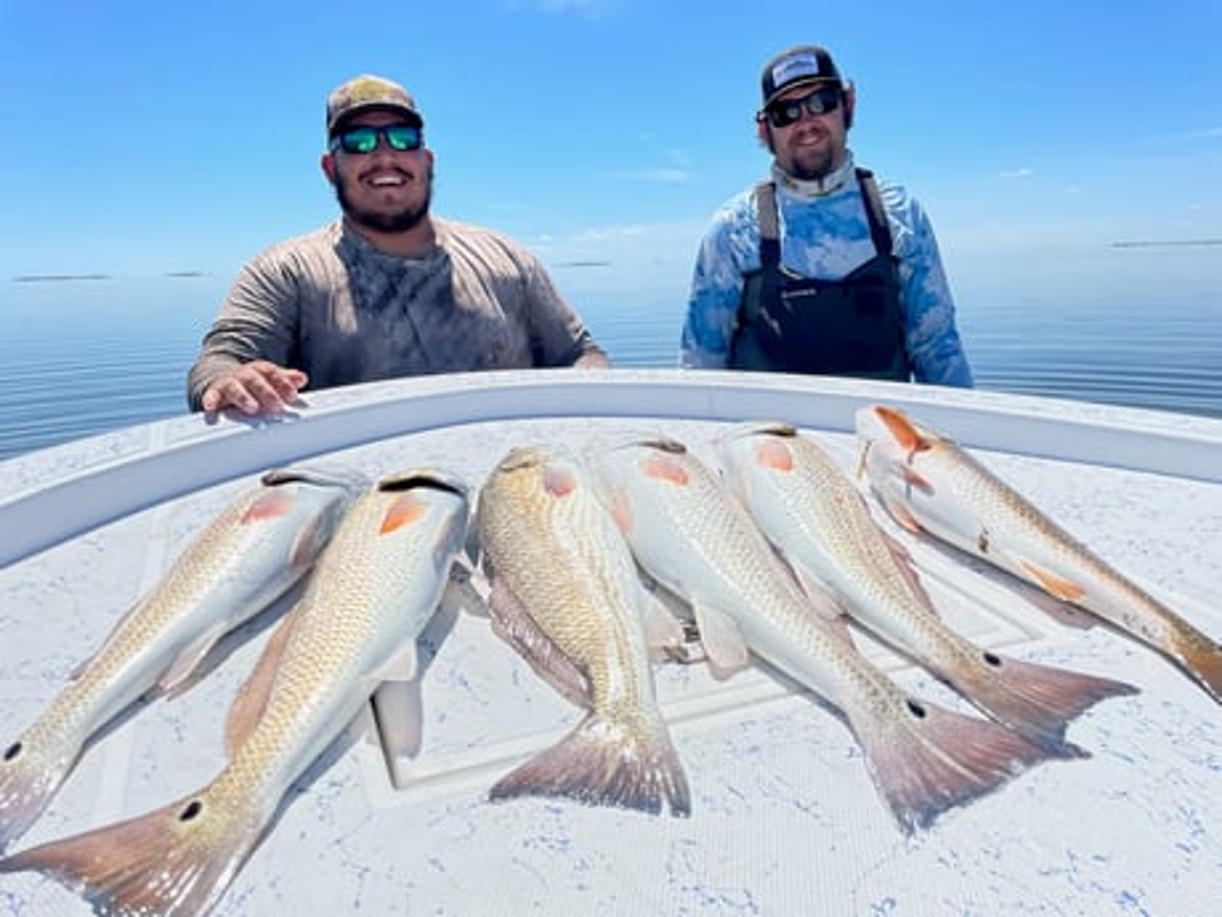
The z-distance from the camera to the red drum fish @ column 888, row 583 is 89 centimeters.
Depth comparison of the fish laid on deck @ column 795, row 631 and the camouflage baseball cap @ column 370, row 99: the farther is the camouflage baseball cap.
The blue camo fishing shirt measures 53 centimeters across.
